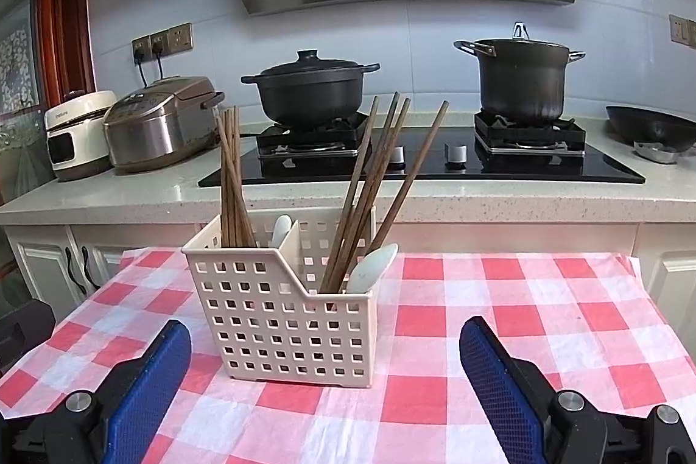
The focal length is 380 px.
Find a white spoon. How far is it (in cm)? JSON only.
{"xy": [376, 261], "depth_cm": 27.8}
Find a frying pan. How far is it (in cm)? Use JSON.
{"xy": [633, 124], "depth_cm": 68.4}
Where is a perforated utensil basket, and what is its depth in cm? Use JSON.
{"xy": [274, 330], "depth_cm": 30.2}
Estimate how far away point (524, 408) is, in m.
0.074
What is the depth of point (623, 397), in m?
0.236
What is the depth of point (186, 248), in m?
0.286
